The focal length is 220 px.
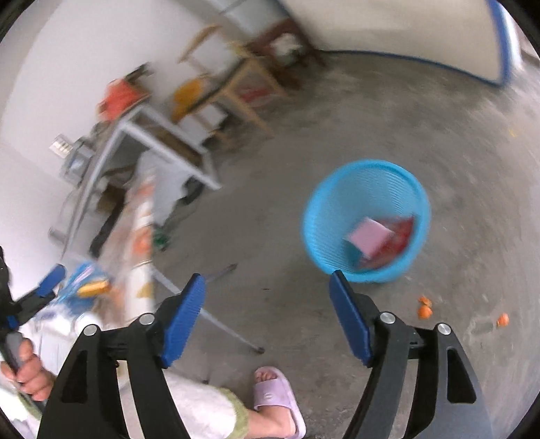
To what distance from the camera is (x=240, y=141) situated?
1.381m

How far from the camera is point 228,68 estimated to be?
1.062 metres

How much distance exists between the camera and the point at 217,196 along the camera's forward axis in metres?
1.225

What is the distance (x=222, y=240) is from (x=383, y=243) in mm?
735

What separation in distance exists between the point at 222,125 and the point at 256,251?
143.0 centimetres

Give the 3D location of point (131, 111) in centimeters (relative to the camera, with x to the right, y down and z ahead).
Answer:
(-82.4, -65.2, 96.5)

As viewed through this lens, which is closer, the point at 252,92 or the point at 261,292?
the point at 261,292

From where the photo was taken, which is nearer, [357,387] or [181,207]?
[357,387]

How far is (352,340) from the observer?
7.3 centimetres

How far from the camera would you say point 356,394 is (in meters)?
0.364

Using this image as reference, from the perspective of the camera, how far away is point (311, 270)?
627 millimetres

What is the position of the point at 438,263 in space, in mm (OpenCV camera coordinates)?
(408, 106, 394)

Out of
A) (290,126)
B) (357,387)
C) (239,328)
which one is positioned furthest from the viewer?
(290,126)

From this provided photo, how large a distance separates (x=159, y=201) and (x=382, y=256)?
1607 mm

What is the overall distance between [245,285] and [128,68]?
2371 millimetres

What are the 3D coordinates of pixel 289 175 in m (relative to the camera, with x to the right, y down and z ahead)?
(0.083, -0.187, 0.897)

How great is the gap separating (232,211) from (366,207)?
2.309 feet

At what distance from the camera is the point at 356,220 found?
1.650 ft

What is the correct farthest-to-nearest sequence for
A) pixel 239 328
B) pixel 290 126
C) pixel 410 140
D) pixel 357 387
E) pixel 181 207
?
pixel 181 207
pixel 290 126
pixel 239 328
pixel 410 140
pixel 357 387

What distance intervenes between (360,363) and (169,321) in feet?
1.726

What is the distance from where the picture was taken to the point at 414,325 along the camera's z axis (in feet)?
1.216

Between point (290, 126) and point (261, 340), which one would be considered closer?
point (261, 340)

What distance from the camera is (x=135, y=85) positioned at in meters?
1.595
